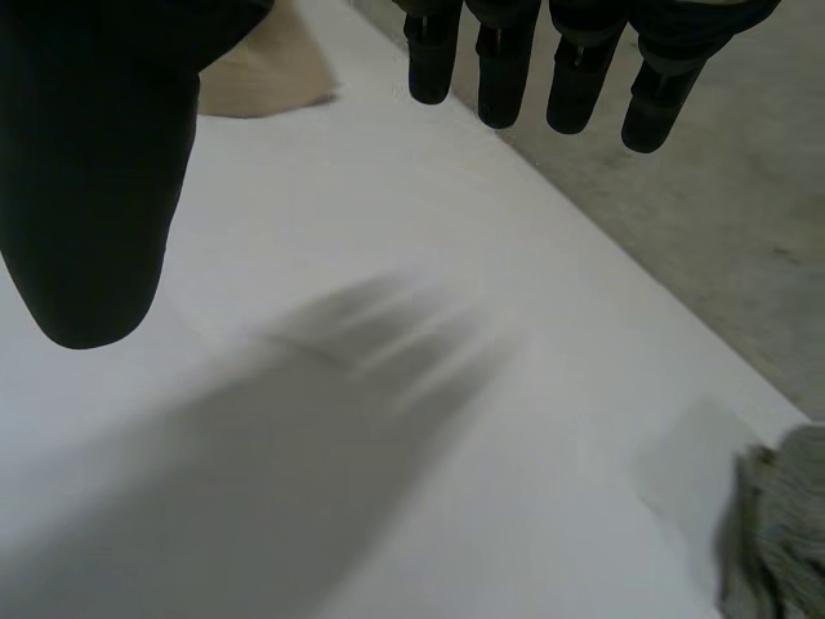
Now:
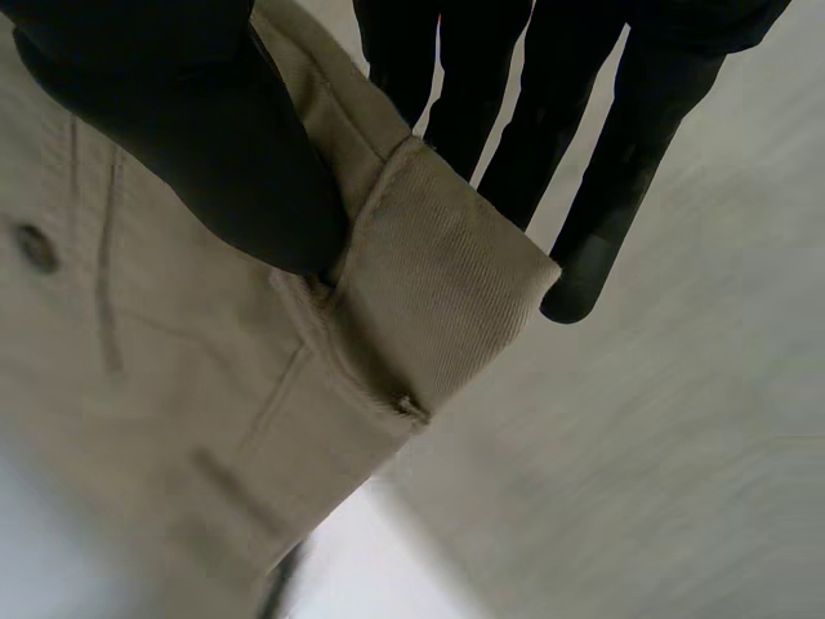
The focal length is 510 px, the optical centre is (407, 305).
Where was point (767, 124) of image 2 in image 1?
out of view
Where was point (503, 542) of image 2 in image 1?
[766, 282]
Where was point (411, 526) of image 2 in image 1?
[651, 279]
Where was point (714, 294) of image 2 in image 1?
out of view
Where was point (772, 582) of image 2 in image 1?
out of view
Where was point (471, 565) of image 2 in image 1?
[724, 313]
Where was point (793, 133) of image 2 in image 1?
out of view
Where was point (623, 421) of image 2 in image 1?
out of view
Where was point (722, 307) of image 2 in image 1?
out of view
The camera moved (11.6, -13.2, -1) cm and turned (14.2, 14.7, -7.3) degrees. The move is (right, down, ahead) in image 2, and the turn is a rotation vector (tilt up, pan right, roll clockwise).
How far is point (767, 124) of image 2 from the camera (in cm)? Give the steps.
In image 1: out of view, so can't triangulate
Depth by eye ≈ 50.2 cm
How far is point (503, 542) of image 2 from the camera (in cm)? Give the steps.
In image 1: (766, 282)
Lens distortion: small
Corrected for the turn = (766, 282) rotated by (-14.2, -14.7, 7.3) degrees = (596, 439)
Shift in y = 439 - 542 = -103 px
Pixels from centre = 439 - 305 = 134 px
Depth = (focal length * move down - pixels from centre * move ahead) / shift = (510 * (-13.2) - 134 * (-1)) / (-103) = (-6732 - (-134)) / (-103) = -6598 / (-103) = 64.1 cm
